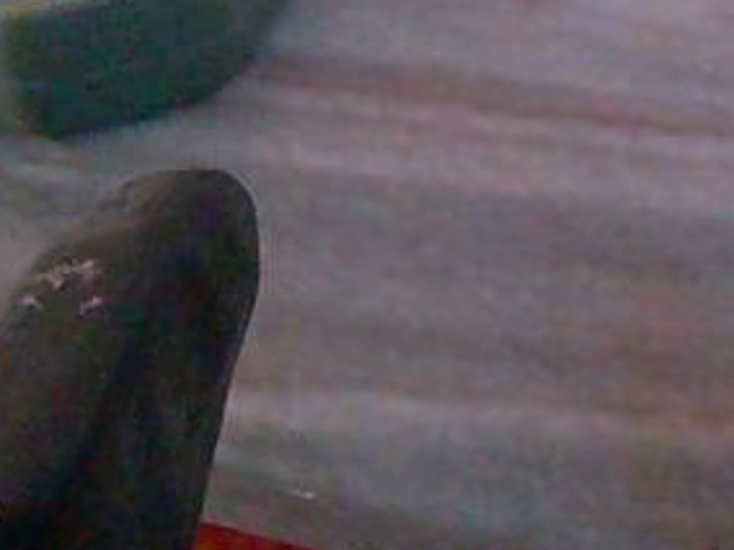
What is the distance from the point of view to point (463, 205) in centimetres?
15.8

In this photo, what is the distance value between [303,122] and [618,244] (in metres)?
0.054

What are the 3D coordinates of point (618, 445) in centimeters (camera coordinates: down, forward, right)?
(2.1, 13.0, 3.1)

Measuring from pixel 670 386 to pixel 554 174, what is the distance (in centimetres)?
4.2

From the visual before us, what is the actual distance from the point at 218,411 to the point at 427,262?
0.209 ft

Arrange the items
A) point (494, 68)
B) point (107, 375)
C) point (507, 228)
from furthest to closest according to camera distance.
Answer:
point (494, 68), point (507, 228), point (107, 375)

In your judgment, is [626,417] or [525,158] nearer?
[626,417]

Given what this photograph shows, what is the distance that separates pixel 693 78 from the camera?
18.1cm

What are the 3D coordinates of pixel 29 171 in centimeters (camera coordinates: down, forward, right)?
(-1.6, 16.1, -5.0)

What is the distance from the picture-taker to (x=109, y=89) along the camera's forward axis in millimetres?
164

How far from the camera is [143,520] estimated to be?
7.4cm

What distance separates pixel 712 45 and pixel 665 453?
0.302 ft

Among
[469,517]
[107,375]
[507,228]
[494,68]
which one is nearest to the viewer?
[107,375]

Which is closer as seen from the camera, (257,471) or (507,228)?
(257,471)

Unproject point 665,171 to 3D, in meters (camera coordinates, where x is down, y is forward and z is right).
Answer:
(-0.016, 0.164, 0.048)

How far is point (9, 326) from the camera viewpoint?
72 millimetres

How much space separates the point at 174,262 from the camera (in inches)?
3.22

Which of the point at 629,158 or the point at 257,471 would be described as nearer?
the point at 257,471

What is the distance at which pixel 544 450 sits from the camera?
0.130m

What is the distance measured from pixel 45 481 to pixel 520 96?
0.422ft

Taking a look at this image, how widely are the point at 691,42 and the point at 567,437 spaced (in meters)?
0.093

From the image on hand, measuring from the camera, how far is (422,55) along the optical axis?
7.26 inches

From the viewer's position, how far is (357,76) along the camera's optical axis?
180mm
